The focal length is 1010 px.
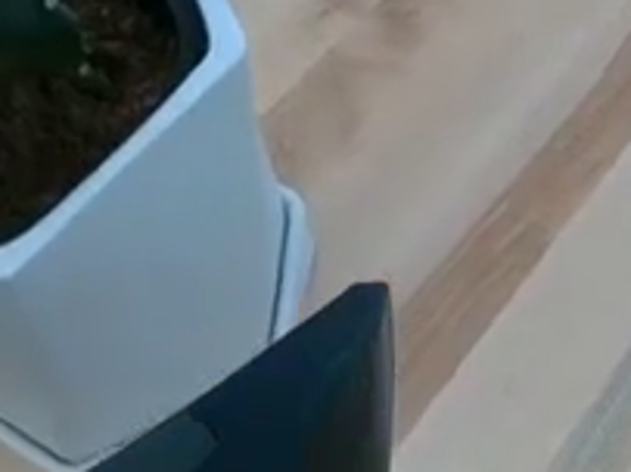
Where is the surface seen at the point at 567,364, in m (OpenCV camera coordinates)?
(0.087, 0.044, 0.342)

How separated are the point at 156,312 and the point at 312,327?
190mm

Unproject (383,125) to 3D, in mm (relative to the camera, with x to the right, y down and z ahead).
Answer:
(29, -45, 410)

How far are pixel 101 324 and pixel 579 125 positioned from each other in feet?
0.71

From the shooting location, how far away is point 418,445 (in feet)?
1.10

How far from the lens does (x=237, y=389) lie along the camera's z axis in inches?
3.18

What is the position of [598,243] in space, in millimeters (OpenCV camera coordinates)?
(105, 3, 365)

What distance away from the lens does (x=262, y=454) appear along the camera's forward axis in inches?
2.74

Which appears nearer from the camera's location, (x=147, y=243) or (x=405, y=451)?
(x=147, y=243)

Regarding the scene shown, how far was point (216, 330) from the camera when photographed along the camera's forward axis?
0.31 metres

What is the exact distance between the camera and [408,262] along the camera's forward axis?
374 millimetres

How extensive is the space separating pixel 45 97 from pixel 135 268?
5.0 cm

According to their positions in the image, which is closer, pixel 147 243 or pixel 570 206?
pixel 147 243

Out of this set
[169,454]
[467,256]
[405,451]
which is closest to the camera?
[169,454]

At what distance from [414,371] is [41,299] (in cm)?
15.2

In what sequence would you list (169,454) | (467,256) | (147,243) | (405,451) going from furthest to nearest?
(467,256) > (405,451) > (147,243) > (169,454)

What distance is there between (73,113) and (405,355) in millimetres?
148

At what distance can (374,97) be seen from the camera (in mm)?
420

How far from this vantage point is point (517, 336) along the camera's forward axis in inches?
13.81

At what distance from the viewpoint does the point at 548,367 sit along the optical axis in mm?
342

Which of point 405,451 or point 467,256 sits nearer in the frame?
point 405,451

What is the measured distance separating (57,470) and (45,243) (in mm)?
141

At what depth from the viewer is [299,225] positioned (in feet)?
1.22
